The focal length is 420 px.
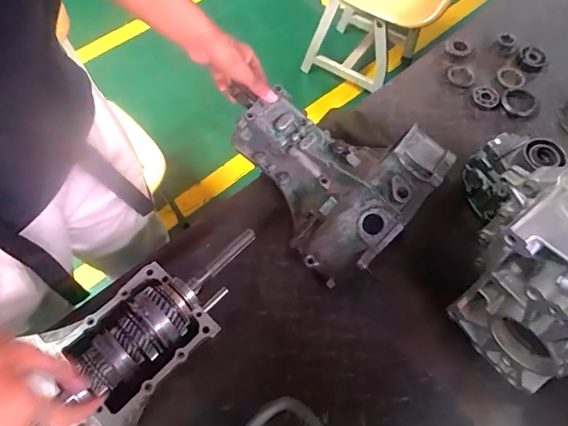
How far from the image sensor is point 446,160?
66.2cm

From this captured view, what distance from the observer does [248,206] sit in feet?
2.49

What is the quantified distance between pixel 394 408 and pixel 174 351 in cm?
33.7

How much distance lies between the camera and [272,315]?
26.78 inches

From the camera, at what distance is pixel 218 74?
2.236 ft

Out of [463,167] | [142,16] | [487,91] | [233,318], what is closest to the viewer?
[142,16]

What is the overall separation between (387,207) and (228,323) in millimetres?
303

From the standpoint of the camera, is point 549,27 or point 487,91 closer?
point 487,91

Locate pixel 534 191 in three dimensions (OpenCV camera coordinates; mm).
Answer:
(291, -25, 493)

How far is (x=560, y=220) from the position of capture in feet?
1.47

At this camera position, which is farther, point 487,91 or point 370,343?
point 487,91

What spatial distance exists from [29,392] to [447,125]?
2.577ft

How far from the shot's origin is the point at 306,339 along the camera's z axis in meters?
0.67

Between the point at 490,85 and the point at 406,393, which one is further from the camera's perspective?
the point at 490,85

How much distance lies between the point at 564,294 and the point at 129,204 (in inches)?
24.90

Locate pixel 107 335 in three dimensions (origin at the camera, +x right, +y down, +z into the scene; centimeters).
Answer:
(-21.8, 15.1, 52.2)

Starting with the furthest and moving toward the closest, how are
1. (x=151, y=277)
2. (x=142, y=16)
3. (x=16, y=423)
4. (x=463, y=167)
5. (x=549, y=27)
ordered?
(x=549, y=27) > (x=463, y=167) > (x=151, y=277) > (x=142, y=16) > (x=16, y=423)

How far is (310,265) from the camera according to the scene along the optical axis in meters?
0.69

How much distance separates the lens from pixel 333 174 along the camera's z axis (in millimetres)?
657

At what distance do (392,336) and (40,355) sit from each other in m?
0.49

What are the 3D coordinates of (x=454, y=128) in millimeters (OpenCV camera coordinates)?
(335, -165, 822)

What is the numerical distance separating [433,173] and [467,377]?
312 millimetres

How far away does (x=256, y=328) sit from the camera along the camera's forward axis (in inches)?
26.34
